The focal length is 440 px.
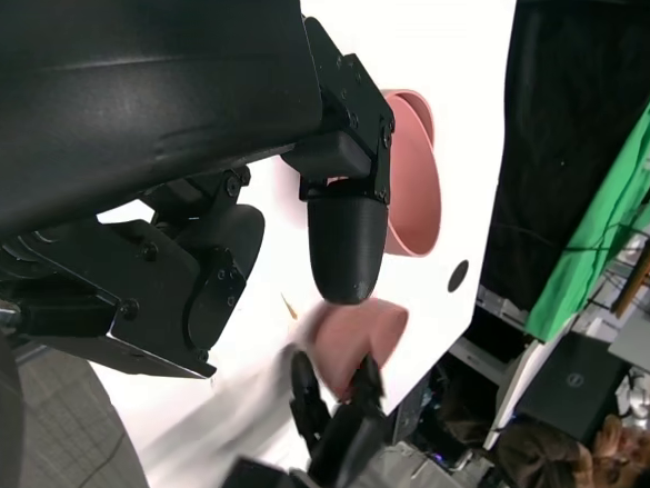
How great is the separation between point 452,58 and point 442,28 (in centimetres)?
4.1

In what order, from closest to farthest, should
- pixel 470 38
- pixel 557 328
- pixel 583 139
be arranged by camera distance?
pixel 470 38, pixel 583 139, pixel 557 328

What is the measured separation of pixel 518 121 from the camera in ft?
2.944

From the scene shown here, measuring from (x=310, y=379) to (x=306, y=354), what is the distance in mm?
28

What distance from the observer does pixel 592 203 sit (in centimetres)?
89.1

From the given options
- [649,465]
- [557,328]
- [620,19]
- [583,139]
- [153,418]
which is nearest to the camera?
[153,418]

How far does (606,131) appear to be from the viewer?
2.636 ft

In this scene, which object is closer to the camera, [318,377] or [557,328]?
[318,377]

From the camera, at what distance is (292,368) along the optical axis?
17.63 inches

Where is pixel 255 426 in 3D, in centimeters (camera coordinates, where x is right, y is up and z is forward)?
(-7.4, -19.2, 46.4)

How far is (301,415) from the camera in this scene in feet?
1.444

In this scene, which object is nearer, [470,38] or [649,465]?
[470,38]

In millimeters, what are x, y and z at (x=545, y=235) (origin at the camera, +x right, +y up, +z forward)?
(506, 20, 1003)

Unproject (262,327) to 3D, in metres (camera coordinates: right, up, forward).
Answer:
(-0.056, -0.076, 0.401)

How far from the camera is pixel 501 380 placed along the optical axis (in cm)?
140.4

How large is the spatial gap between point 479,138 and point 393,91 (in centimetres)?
26.7

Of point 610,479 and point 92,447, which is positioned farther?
point 610,479

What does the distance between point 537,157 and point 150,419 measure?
873mm

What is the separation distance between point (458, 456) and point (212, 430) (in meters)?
1.853

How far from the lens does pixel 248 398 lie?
1.417ft

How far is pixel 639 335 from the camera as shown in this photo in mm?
1361

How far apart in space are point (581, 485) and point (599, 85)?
4.134 ft

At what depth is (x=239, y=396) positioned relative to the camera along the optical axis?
42.0cm
